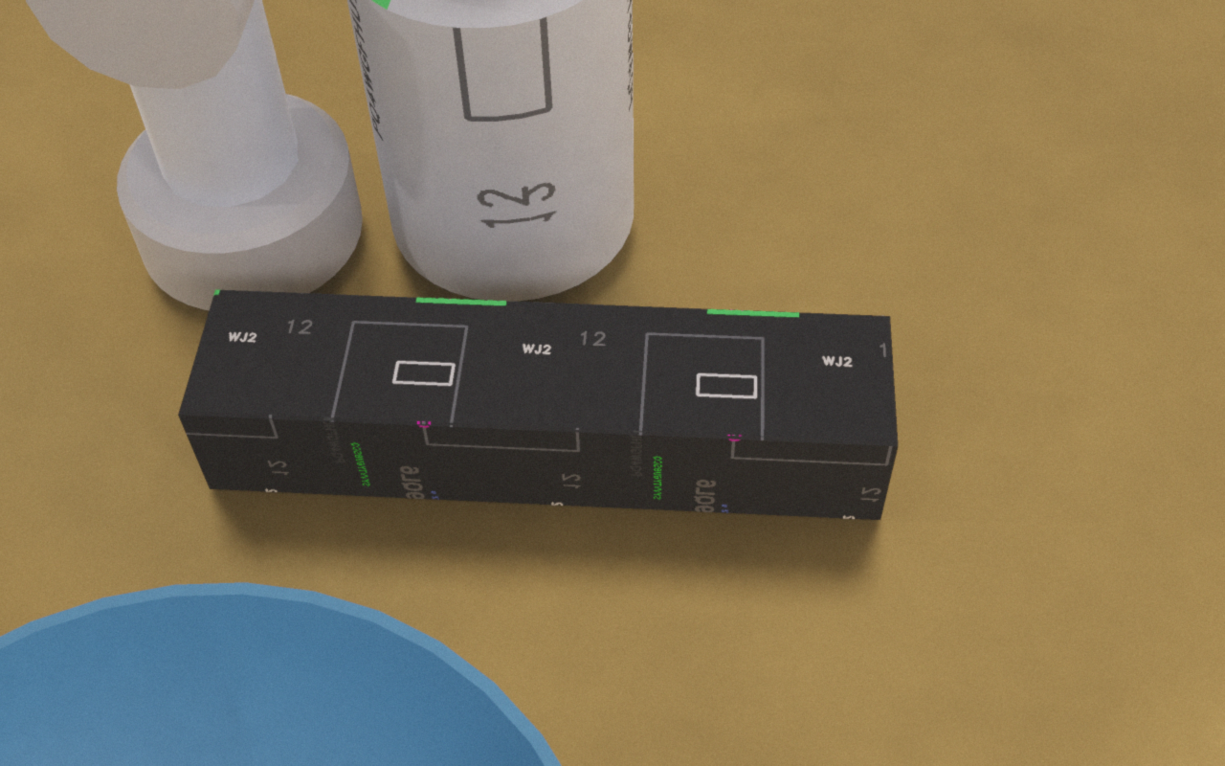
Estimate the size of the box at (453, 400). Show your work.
Actual size ≈ 18.8 cm
Edges: (186, 390), (896, 418)
Apparent size = √((896 − 186)² + (418 − 390)²) = 711 px
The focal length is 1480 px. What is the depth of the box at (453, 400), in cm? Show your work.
Depth = focal length × actual size / apparent size = 1480 × 18.8 / 711 = 39.1 cm
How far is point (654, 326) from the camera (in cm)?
40.6
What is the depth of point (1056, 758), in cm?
36.8
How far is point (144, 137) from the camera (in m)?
0.458
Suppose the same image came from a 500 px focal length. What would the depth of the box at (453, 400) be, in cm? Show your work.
Depth = focal length × actual size / apparent size = 500 × 18.8 / 711 = 13.2 cm
